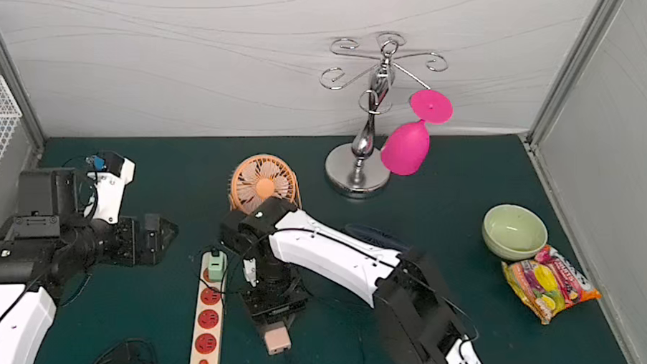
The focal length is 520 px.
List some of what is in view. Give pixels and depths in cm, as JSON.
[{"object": "pink plastic wine glass", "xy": [405, 148], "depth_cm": 99.9}, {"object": "silver glass holder stand", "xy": [357, 170], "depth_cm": 116.2}]
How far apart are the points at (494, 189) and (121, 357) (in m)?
0.842
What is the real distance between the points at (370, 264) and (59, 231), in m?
0.361
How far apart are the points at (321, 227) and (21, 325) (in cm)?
38.0
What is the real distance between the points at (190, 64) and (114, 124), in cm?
26.0
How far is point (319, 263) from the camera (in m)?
0.675
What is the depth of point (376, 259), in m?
0.634
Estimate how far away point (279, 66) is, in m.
1.127
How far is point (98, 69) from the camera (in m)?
1.114
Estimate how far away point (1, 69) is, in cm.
108.0
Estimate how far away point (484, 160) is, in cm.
121.1
